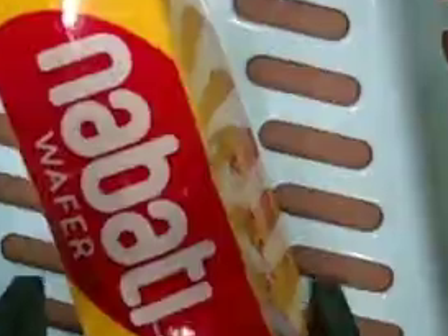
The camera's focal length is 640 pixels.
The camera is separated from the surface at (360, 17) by 20.3 cm.
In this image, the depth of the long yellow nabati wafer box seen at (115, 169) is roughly 11.5 cm.
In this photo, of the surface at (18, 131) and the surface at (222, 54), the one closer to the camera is the surface at (18, 131).
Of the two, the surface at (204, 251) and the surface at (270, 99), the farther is the surface at (270, 99).
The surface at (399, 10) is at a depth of 19.9 cm.
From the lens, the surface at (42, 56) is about 11.1 cm away.
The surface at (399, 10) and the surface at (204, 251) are 11.9 cm apart.
